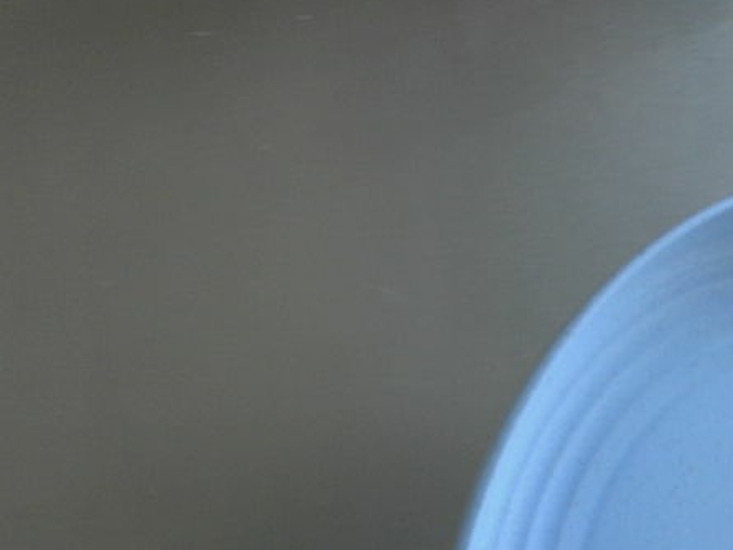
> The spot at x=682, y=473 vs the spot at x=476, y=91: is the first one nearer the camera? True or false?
true
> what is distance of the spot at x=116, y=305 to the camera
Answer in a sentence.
The camera is 8.8 inches from the spot at x=116, y=305.
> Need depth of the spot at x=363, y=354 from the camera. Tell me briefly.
About 9.3 inches.
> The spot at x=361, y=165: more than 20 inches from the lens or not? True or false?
false
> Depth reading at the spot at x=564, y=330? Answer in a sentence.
I'd estimate 9.9 inches.
